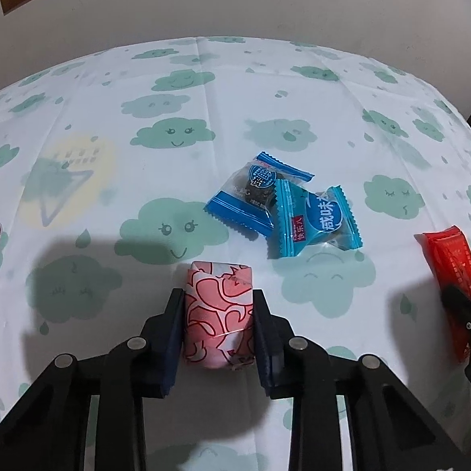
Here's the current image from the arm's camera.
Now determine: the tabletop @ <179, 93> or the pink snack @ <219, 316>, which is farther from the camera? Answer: The tabletop is the more distant one.
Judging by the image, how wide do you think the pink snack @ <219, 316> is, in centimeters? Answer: It's about 2.9 cm across.
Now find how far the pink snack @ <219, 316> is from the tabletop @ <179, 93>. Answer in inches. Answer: They're about 8.6 in apart.
